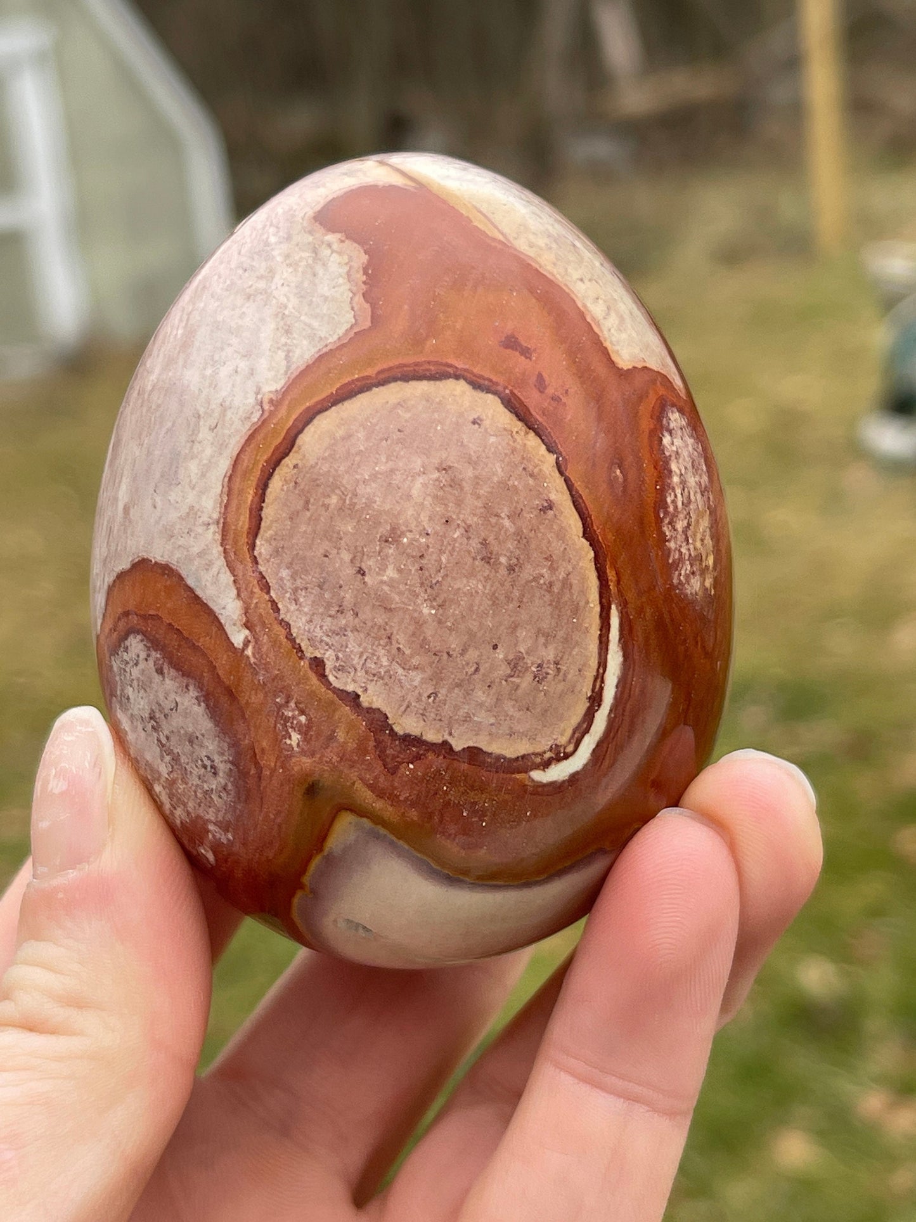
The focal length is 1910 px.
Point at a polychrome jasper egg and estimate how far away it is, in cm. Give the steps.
Pixel: (411, 564)
Edge pixels: (399, 154), (423, 961)
Apparent span = sqrt((423 - 399)^2 + (961 - 154)^2) = 807 px
Physical span: about 8.1 cm
Distance from the camera = focal length * physical span / apparent span = 1910 * 8.1 / 807 = 19.2 cm
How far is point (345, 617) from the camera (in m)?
0.187
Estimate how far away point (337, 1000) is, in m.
0.242
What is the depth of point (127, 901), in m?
0.197
